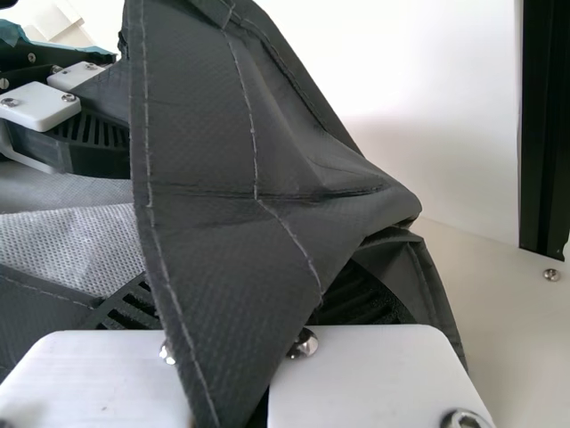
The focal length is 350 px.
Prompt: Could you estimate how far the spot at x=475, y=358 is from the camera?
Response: 12.7 inches

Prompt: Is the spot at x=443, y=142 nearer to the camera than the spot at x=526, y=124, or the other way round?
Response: the spot at x=526, y=124

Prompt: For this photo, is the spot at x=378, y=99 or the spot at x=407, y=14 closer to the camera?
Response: the spot at x=407, y=14

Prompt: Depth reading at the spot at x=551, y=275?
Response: 13.3 inches

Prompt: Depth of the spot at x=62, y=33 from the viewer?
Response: 31.7 inches

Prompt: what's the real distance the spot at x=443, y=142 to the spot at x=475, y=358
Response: 8.1 inches

